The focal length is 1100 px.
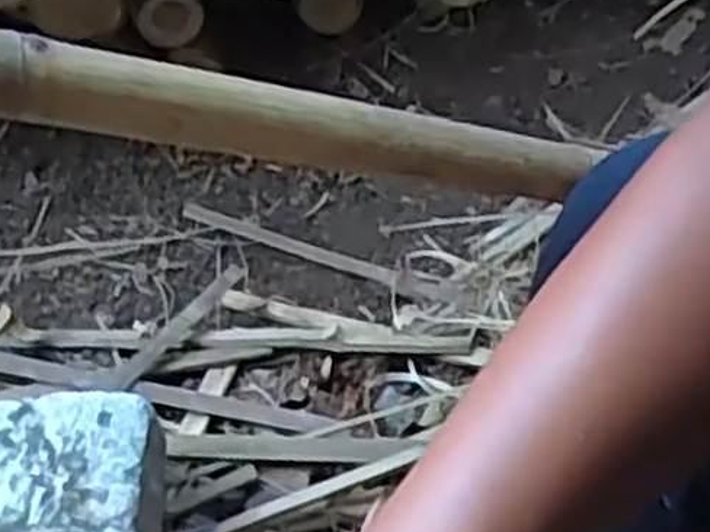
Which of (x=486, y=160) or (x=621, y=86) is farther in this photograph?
(x=621, y=86)

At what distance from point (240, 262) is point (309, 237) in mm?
74

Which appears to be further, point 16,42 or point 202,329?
point 202,329

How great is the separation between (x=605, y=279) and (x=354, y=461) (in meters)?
0.601

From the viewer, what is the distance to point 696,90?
1.145 metres

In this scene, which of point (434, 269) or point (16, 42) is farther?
point (434, 269)

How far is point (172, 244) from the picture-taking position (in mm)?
1143

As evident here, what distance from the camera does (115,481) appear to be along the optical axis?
32.29 inches

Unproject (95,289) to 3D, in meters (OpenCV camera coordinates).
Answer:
(-0.263, 0.025, 1.123)

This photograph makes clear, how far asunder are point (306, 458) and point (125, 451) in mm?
167

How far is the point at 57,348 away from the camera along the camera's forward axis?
1.061m

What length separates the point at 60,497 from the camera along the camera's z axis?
815mm

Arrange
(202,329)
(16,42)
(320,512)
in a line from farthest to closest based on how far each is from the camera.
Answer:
(202,329) > (320,512) > (16,42)

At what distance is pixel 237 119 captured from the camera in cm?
67.4

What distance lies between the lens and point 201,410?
3.203ft

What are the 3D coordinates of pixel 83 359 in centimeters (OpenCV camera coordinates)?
(-25.8, 9.0, 105.2)

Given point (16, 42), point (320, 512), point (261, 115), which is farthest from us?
point (320, 512)

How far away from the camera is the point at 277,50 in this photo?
1522 mm

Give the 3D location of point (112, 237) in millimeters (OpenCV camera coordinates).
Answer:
(-254, -29, 1161)

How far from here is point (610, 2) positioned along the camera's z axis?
4.327ft

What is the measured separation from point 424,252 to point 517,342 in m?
0.705

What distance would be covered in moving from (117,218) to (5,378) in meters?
0.223
